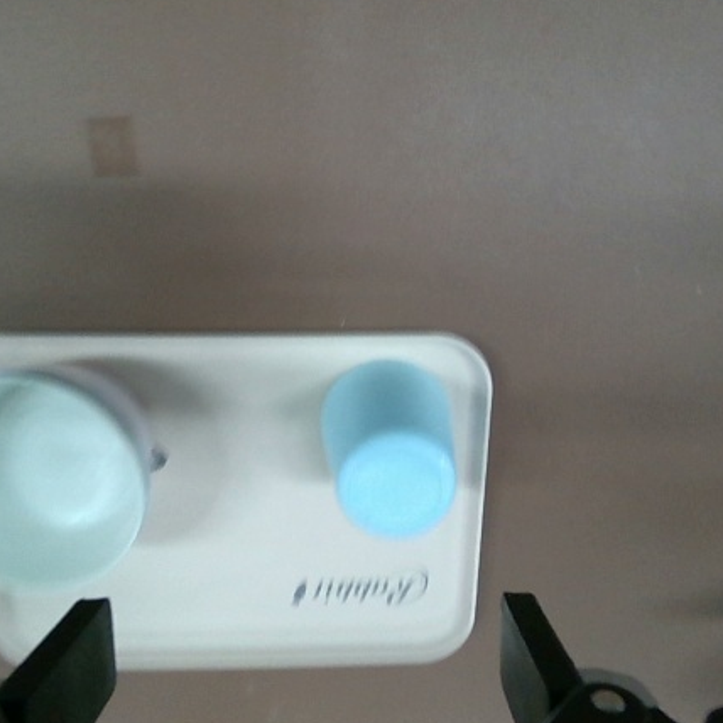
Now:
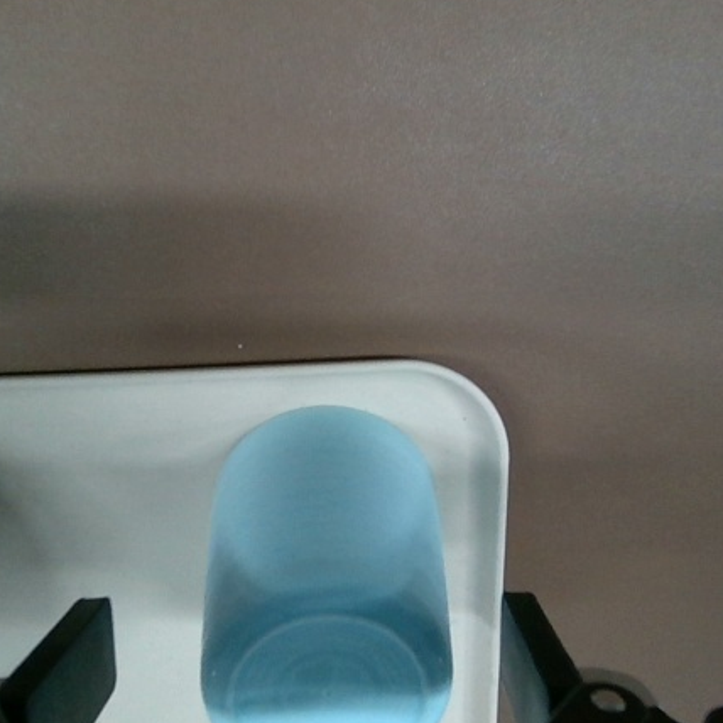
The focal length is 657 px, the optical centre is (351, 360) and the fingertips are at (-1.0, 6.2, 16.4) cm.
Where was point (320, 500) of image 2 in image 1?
[393, 402]
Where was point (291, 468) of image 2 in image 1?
[375, 389]
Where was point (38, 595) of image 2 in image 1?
[219, 461]
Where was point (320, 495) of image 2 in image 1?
[392, 400]
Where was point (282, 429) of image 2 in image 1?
[365, 370]
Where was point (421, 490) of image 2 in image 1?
[442, 404]
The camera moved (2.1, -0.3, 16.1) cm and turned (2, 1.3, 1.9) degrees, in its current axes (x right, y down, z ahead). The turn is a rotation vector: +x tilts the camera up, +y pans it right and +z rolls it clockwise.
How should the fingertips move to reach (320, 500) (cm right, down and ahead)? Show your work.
In image 1: (393, 402)
Lens distortion: small
With the camera's turn undone = (393, 402) rotated by (-2, -1.3, -1.9) degrees = (380, 424)
Disparity in y = 424 - 500 = -76 px
Pixels from centre = 424 - 360 = 64 px
Depth = (focal length · move down - pixels from centre · move ahead) / disparity = (657 · (-0.3) - 64 · 16.1) / (-76) = (-197.1 - 1030.4) / (-76) = -1227.5 / (-76) = 16.2 cm
Right of the camera = (x - centre x) · depth / focal length = (320 - 351) · 16.2 / 657 = -0.8 cm
Down from the camera = (y - centre y) · depth / focal length = (500 - 360) · 16.2 / 657 = 3.5 cm
From the fingertips = (right, down, depth) - fingertips = (-0.8, 3.5, 16.2) - (-1.0, 6.2, 16.4) = (0.2, -2.7, -0.2) cm
Would closing now pinch that exact spot? no
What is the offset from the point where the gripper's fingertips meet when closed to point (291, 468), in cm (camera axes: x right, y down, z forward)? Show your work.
In image 1: (375, 389)
Lens distortion: small
With the camera's turn undone = (375, 389) rotated by (-2, -1.3, -1.9) degrees = (361, 411)
Disparity in x = 361 - 291 = 70 px
Pixels from centre = 361 - 351 = 10 px
Depth = (focal length · move right - pixels from centre · move ahead) / disparity = (657 · 2.1 - 10 · 16.1) / 70 = (1379.7 - 161) / 70 = 1218.7 / 70 = 17.4 cm
Right of the camera = (x - centre x) · depth / focal length = (291 - 351) · 17.4 / 657 = -1.6 cm
Down from the camera = (y - centre y) · depth / focal length = (468 - 360) · 17.4 / 657 = 2.9 cm
From the fingertips = (right, down, depth) - fingertips = (-1.6, 2.9, 17.4) - (-1.0, 6.2, 16.4) = (-0.6, -3.3, 1.0) cm
Would closing now pinch that exact spot? no
